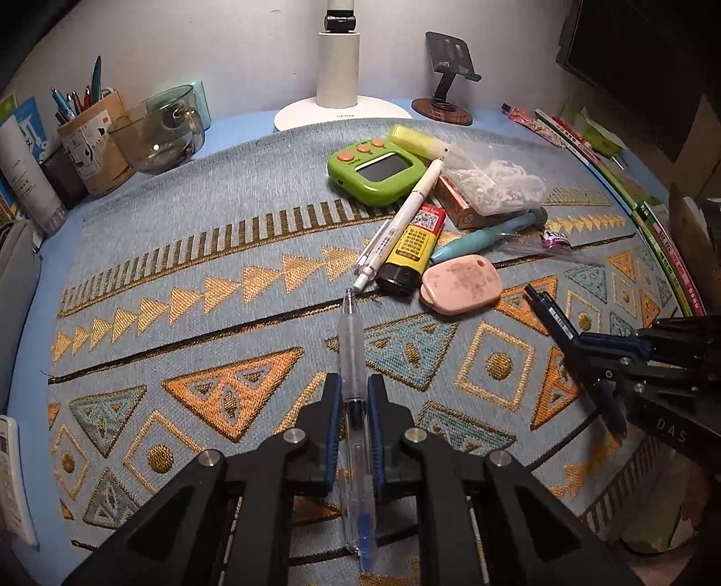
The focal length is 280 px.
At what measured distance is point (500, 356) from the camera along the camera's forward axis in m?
0.146

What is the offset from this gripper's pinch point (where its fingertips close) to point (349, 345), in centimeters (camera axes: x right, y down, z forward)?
(-0.2, -1.8, 0.1)

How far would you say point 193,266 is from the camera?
0.166m

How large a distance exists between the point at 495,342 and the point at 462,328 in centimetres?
2.4

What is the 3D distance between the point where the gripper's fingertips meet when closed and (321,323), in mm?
39

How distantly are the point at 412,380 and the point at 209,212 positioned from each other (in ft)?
0.629

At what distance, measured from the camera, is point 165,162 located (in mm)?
215

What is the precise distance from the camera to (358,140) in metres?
0.218

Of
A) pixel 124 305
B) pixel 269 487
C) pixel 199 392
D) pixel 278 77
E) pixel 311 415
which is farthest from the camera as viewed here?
pixel 278 77

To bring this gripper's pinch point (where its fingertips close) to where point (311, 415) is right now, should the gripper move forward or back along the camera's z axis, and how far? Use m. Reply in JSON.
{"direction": "back", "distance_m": 0.041}

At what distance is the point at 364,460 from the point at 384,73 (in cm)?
44.6

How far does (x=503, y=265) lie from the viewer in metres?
0.179

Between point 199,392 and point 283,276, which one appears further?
point 283,276

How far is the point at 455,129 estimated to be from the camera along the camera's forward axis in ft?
0.820

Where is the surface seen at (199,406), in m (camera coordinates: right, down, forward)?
(-0.082, 0.051, 0.125)

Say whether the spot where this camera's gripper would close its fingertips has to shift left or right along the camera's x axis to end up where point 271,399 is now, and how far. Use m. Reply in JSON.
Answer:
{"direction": "left", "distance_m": 0.041}

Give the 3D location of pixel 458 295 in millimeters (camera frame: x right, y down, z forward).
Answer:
(60, -8, 152)

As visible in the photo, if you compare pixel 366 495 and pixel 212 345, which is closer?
pixel 366 495

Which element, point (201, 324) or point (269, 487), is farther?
point (201, 324)

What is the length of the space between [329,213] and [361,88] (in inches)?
10.88

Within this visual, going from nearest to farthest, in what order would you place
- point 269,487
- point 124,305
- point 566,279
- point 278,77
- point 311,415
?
point 269,487
point 311,415
point 124,305
point 566,279
point 278,77

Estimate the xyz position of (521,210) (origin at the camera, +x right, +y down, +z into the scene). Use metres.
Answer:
(0.134, -0.080, 0.182)

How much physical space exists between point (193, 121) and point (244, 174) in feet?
0.272

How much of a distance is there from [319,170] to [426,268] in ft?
0.425

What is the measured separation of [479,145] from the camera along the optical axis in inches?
7.44

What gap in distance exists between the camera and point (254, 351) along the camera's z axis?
0.142 m

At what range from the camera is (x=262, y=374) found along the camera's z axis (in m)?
0.136
